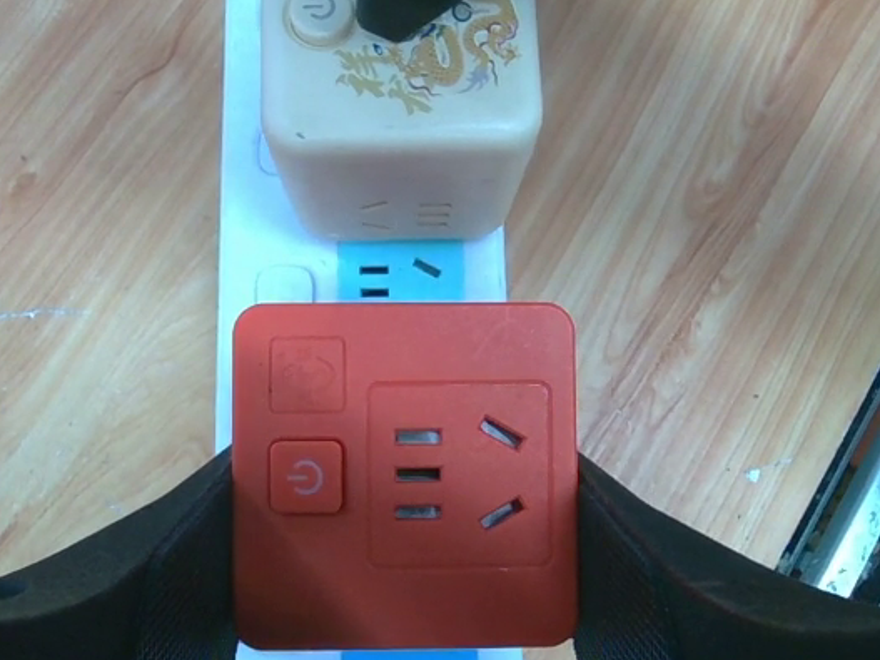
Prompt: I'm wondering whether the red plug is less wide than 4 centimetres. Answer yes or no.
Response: no

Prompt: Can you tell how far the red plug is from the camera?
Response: The red plug sits about 12.2 centimetres away.

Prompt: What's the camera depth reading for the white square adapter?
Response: It's roughly 13.9 centimetres from the lens.

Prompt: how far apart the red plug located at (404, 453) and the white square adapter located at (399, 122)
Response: About 6.4 centimetres.

